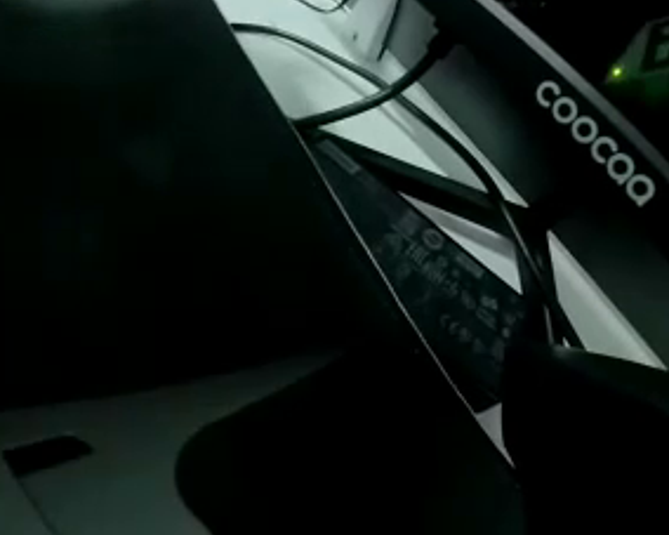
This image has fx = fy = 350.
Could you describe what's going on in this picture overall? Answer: It's a very dim, tilted view of some black equipment over pale surfaces. A dark panel fills much of the left side, while black cables and a black piece covered in small printed symbols sit in the middle. At the right is a dark edge with "coocaa" written on it in pale letters.
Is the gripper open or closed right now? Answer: I can't tell, because no gripper can be clearly made out among the dark shapes.
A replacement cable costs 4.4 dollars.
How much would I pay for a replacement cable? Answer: A replacement cable costs 4.4 dollars.
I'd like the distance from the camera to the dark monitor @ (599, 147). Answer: It's 7.0 centimetres away.
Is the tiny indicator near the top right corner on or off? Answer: On
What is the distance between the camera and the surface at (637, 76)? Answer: I'd say 5.6 centimetres.
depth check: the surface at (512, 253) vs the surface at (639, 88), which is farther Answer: The surface at (512, 253) lies farther out.
